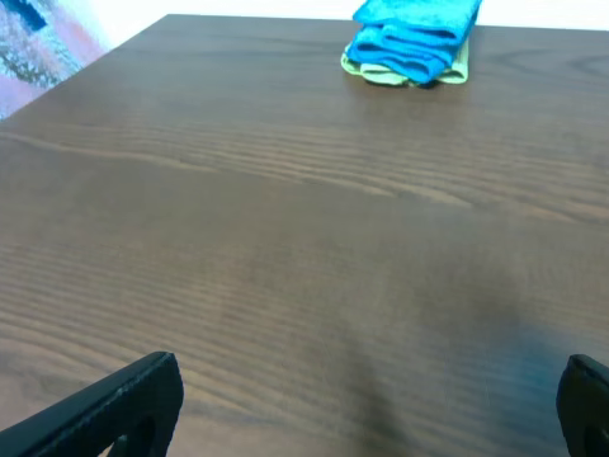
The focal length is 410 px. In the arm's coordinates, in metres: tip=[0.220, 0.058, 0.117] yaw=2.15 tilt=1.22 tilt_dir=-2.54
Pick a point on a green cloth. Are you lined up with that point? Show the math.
Green cloth: at (378, 74)
Where the gripper would land, going straight down: below the image
Offset right in the image ≈ 0.005 m
Offset up in the image ≈ 0.379 m
Image right, in the arm's axes = (cos(yaw), sin(yaw)) = (cos(2.15), sin(2.15)) = (-0.547, 0.837)
Image up, in the arm's axes = (-sin(yaw), cos(yaw)) = (-0.837, -0.547)
Move = offset right · image right + offset up · image up = 0.005 · (-0.547, 0.837) + 0.379 · (-0.837, -0.547) = (-0.320, -0.203) m
Target = tip + move = (0.220, 0.058) + (-0.320, -0.203) = (-0.100, -0.145) m
Length of the move = √((-0.320)² + (-0.203)²) = 0.379 m
Lined up (within 0.02 m)? 0.379 ≥ 0.02, so no
